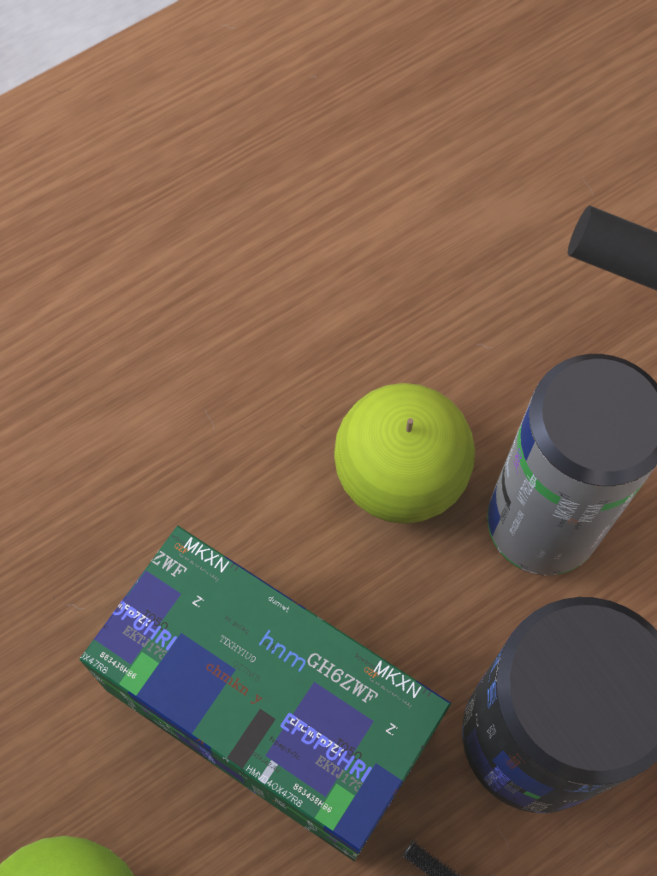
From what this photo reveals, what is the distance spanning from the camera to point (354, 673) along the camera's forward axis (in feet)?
1.64

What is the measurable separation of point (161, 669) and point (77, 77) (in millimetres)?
346

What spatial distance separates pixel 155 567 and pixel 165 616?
21mm

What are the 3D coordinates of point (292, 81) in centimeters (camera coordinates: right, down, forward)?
(-1.9, -19.1, 68.5)

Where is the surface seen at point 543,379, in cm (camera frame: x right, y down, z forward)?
(8.1, -2.2, 48.0)

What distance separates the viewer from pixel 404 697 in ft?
1.63

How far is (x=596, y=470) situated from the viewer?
0.46 metres

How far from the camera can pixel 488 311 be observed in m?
0.64

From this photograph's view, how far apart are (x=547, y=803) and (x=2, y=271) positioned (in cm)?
36.5

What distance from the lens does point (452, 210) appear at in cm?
65.7

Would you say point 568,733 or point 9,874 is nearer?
point 568,733

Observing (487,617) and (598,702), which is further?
(487,617)

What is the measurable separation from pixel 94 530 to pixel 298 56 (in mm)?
283

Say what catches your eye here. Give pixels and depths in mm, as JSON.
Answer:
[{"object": "box", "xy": [265, 690], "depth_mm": 496}]

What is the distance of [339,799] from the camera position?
1.580 feet

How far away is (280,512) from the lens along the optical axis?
597mm

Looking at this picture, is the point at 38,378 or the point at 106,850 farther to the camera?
the point at 38,378

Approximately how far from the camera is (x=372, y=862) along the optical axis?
1.776ft
